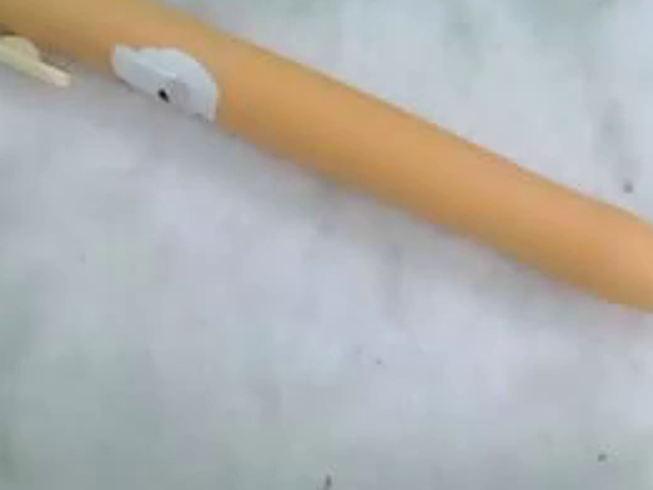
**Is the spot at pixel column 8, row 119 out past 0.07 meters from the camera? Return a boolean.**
true

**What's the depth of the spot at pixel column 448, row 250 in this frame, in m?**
Its depth is about 0.144 meters.

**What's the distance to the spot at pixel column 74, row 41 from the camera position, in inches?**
Estimated at 5.7 inches.

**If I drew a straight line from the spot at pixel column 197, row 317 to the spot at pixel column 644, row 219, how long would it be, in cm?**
About 5.7 centimeters, straight-line.

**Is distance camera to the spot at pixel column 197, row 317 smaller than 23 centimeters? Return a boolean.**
true

